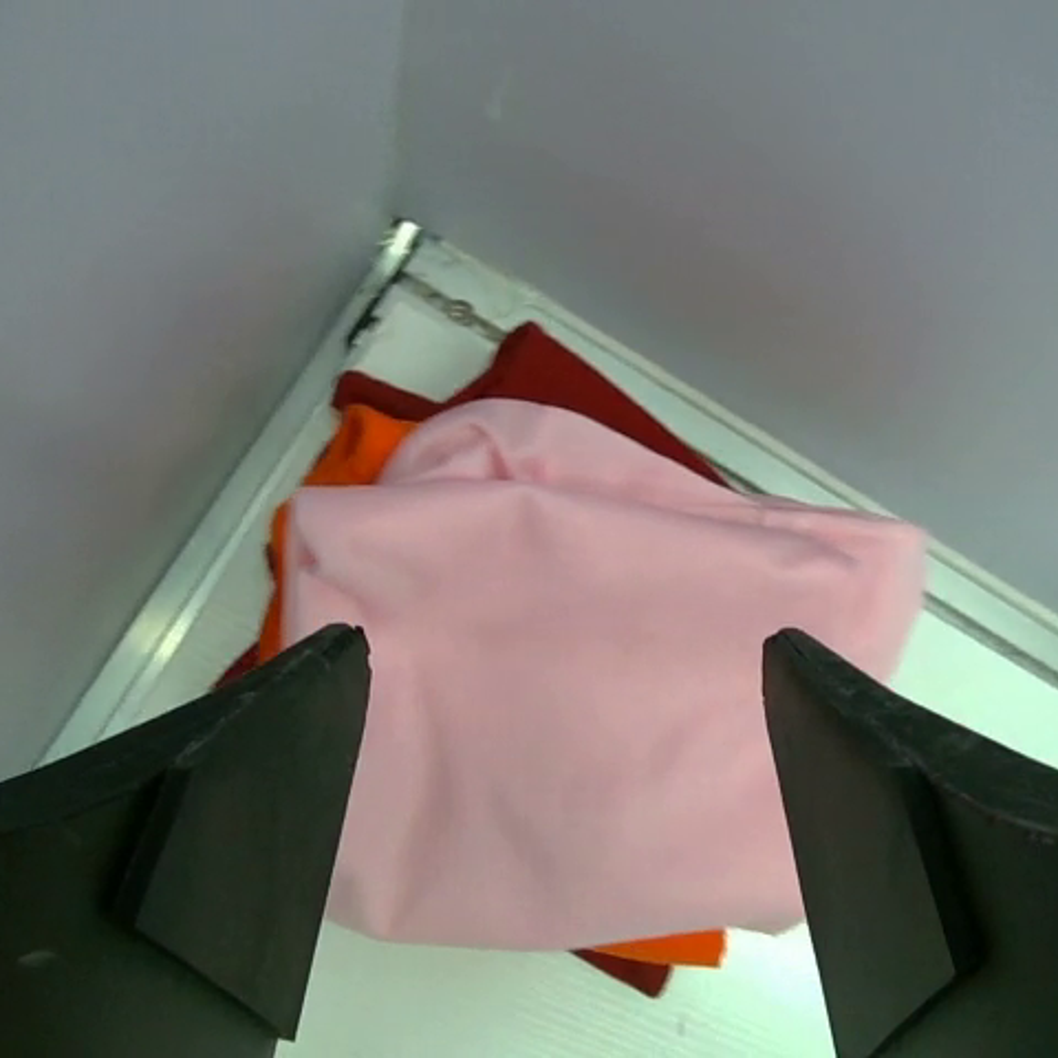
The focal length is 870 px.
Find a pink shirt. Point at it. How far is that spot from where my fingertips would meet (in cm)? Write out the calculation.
Where the fingertips would meet: at (567, 635), depth ~ 14.9 cm
Pink shirt: at (596, 706), depth ~ 32.3 cm
Ahead = object depth - fingertip depth = 32.3 - 14.9 = 17.4 cm
Right of the fingertips ~ 0.4 cm
Down from the fingertips ~ 4.5 cm
Straight-line distance = sqrt(ahead**2 + right**2 + down**2) = sqrt(17.4**2 + 0.4**2 + 4.5**2) = 18.0 cm
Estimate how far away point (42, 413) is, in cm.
22.6
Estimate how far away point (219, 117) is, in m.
0.225
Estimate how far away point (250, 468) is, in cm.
39.8
